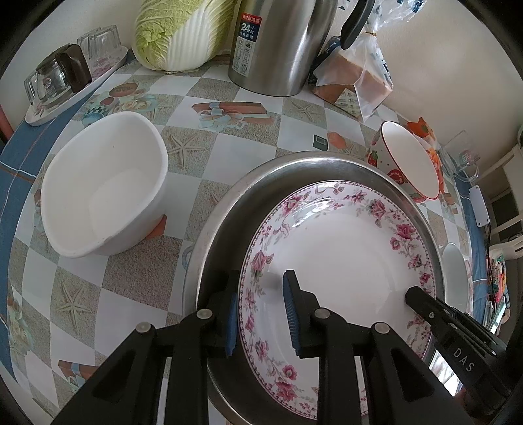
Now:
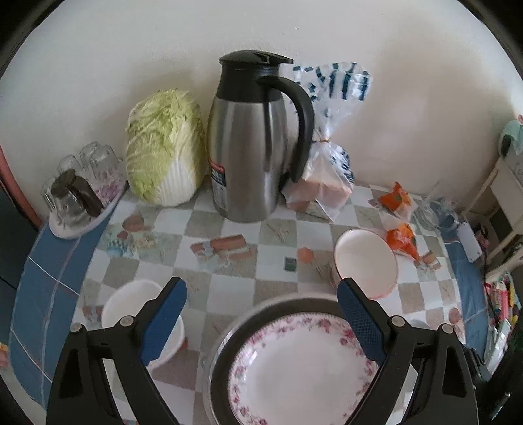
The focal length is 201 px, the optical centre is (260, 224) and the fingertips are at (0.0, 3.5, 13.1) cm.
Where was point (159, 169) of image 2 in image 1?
[178, 15]
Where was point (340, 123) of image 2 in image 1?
[390, 23]
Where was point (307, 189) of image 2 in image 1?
[346, 71]
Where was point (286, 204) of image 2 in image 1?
[315, 89]
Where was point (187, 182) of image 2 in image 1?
[205, 41]
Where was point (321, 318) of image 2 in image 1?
[376, 198]
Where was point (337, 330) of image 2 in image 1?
[390, 224]
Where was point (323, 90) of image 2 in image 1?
out of view
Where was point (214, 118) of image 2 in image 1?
out of view
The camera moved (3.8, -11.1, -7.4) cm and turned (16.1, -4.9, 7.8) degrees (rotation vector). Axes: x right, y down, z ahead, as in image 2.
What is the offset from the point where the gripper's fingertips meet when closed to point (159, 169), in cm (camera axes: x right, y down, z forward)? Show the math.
Match in image 1: (178, 15)
Lens distortion: too large to triangulate
Estimated depth ≈ 27.1 cm
Right of the camera ≈ -15.5 cm
Down from the camera ≈ -8.4 cm
Offset = (right, down, depth) - fingertips = (-15.5, -8.4, 27.1) - (0.0, 3.5, 13.1) = (-15.5, -11.9, 14.0) cm
Between the fingers? no
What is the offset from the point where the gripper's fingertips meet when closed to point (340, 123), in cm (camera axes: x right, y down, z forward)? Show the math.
Match in image 1: (390, 23)
Lens distortion: too large to triangulate
Estimated depth ≈ 26.3 cm
Right of the camera ≈ 12.2 cm
Down from the camera ≈ -15.5 cm
Offset = (right, down, depth) - fingertips = (12.2, -15.5, 26.3) - (0.0, 3.5, 13.1) = (12.2, -19.0, 13.2) cm
Between the fingers? no
